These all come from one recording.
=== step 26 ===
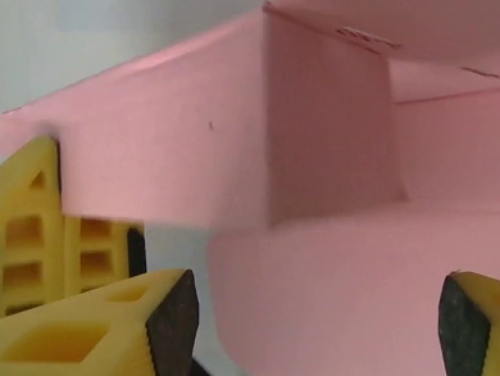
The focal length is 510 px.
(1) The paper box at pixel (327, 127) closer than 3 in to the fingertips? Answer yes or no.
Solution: Yes
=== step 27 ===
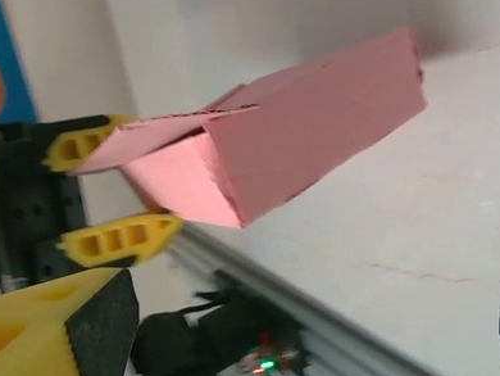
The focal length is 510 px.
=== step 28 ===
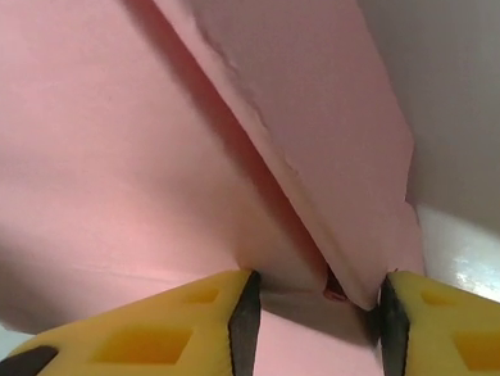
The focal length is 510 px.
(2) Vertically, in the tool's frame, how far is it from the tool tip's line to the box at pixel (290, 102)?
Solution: 1.6 in up
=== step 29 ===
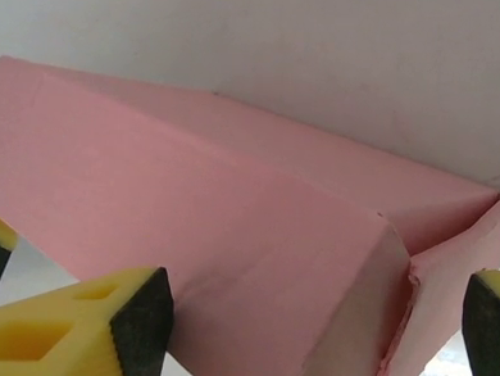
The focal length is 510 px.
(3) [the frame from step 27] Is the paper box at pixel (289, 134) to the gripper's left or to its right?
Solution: Left
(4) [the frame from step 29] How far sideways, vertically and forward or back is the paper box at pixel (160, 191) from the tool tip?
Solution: 1.4 in left / 0.2 in up / 1.0 in forward
